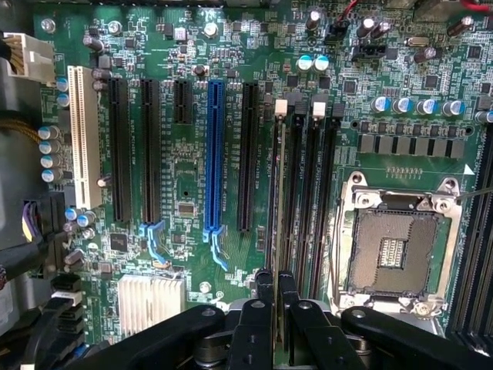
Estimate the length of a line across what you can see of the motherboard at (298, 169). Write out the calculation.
Actual size ≈ 27.2 cm
Endpoints: (42, 173), (481, 167)
Size in pixels = √((481 - 42)² + (173 - 167)²) = 439 px
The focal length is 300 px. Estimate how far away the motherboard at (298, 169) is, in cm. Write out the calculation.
Distance = focal length × actual size / size in pixels = 300 × 27.2 / 439 = 18.6 cm
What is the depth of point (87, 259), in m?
0.214
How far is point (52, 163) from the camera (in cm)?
19.2
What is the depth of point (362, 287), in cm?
19.8
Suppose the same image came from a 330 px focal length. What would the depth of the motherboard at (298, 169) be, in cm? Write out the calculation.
Distance = focal length × actual size / size in pixels = 330 × 27.2 / 439 = 20.4 cm
